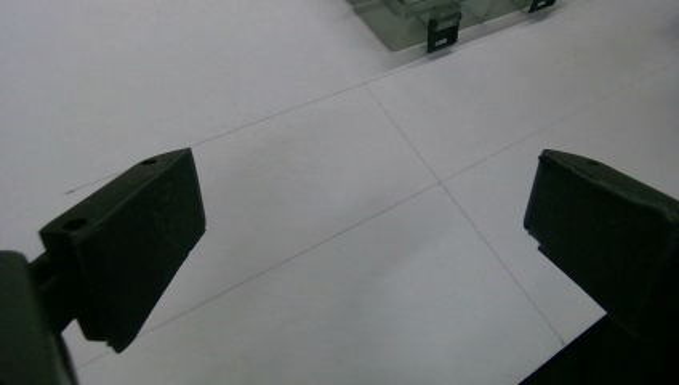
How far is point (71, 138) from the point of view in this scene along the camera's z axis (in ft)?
0.688

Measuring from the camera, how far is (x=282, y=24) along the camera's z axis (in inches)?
10.87

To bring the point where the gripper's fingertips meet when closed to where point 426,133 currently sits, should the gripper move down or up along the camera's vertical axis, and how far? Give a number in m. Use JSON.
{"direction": "up", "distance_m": 0.035}

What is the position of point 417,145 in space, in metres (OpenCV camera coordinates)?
(0.051, -0.032, 0.230)

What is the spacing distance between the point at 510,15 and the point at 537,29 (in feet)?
0.087

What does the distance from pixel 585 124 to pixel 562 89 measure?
0.113 feet

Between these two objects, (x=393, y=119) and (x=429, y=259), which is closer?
(x=429, y=259)

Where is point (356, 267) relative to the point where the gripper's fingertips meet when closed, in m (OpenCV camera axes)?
(0.004, 0.045, 0.080)

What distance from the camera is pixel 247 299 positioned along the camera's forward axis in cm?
17.5

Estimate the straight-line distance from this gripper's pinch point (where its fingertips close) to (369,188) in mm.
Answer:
105

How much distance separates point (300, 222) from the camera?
0.197 m

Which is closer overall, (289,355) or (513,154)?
(289,355)

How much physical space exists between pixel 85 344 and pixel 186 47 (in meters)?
0.202

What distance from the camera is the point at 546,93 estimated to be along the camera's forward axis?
263 millimetres

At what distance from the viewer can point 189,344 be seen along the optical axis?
0.534ft

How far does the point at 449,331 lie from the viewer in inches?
6.93

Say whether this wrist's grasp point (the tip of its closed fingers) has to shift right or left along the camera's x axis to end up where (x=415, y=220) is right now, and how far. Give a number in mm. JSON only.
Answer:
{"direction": "right", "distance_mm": 40}

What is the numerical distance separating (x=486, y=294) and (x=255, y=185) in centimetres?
14.3

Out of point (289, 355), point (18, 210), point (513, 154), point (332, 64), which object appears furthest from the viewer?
point (332, 64)

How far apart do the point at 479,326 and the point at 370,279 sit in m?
0.060

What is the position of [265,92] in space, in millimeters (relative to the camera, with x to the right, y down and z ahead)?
(-52, -70, 241)

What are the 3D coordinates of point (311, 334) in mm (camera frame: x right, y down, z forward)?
(-14, 69, 169)

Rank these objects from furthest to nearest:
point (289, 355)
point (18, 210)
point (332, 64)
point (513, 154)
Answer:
point (332, 64)
point (513, 154)
point (18, 210)
point (289, 355)

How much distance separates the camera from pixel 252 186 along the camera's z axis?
0.205m

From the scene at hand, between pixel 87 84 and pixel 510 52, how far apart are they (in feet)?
1.036

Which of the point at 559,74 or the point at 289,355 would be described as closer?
the point at 289,355

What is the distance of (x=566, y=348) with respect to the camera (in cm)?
17.7
